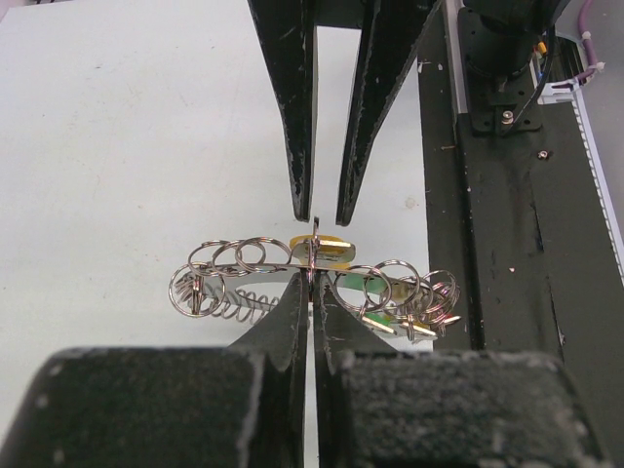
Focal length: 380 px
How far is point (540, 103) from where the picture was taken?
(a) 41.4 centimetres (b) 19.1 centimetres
a
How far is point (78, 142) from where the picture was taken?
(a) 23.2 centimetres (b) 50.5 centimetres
b
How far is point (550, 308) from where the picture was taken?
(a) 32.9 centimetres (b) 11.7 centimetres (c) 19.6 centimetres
a
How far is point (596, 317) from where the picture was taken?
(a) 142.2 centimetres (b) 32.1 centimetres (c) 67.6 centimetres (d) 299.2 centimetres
b
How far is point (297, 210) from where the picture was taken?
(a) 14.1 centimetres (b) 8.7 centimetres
a
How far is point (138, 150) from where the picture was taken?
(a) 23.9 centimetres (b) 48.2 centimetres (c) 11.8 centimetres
b
